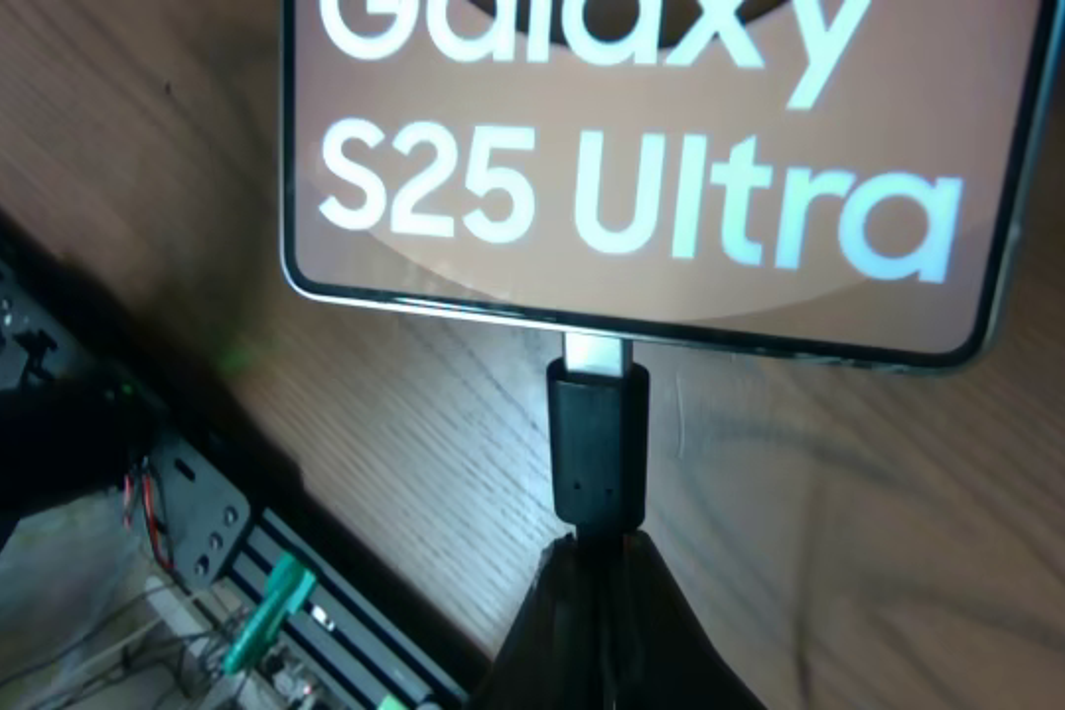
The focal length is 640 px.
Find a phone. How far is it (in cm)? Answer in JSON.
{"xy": [716, 174], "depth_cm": 6.2}
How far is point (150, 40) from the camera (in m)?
0.329
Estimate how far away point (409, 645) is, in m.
0.324
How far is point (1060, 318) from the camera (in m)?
0.231
